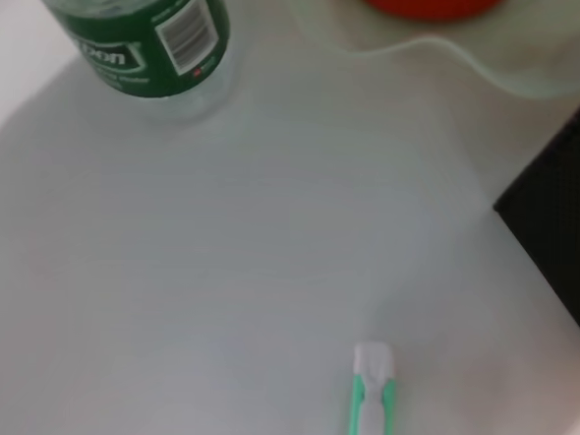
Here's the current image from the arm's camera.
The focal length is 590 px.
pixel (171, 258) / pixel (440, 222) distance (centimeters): 11.0
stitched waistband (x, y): Not in the image
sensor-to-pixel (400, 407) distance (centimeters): 22.2
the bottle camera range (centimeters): 19.4
